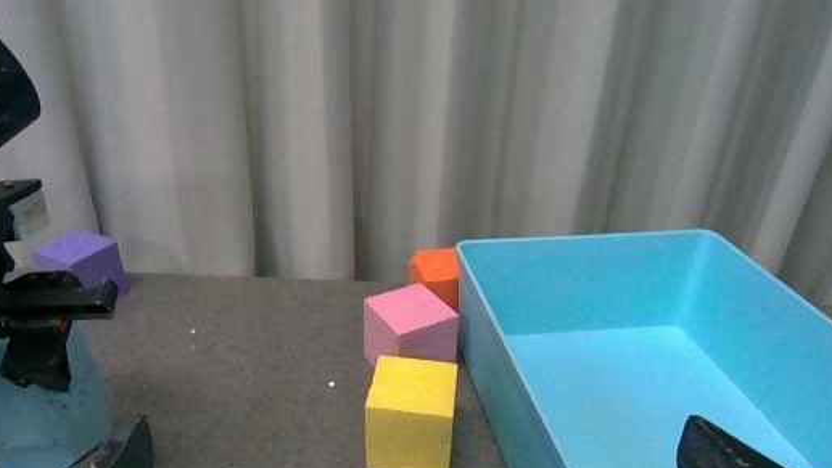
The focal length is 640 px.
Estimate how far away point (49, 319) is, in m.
0.330
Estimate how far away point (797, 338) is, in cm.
46.2
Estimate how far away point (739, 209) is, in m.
0.676
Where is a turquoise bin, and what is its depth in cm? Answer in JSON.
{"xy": [601, 338], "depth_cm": 59.4}
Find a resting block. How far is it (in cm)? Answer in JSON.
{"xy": [411, 398], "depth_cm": 43.1}
